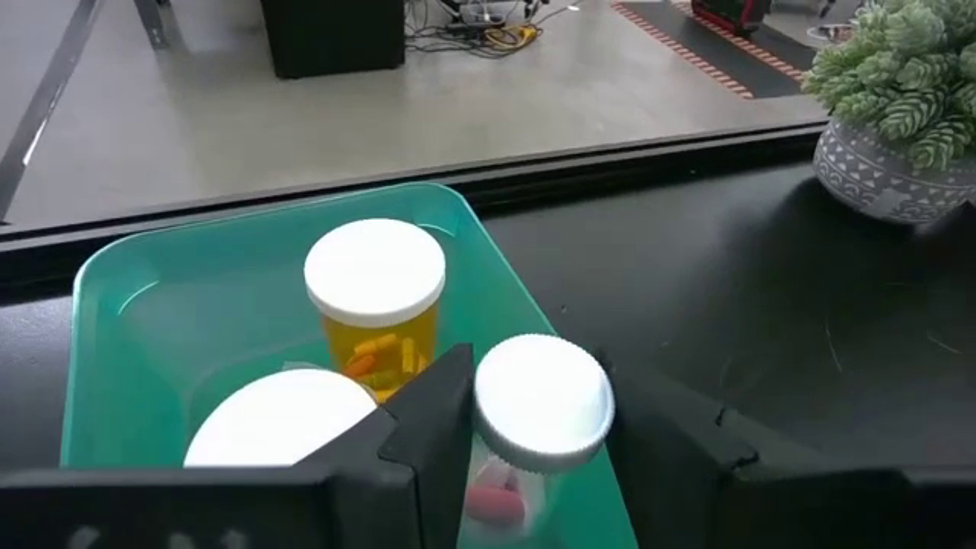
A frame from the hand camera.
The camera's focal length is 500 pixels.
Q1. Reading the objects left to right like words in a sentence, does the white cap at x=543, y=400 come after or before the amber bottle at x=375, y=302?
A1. after

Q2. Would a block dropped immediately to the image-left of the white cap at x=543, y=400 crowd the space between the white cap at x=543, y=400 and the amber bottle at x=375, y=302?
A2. yes

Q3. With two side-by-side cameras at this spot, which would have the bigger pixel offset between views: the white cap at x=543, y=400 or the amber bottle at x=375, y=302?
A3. the white cap

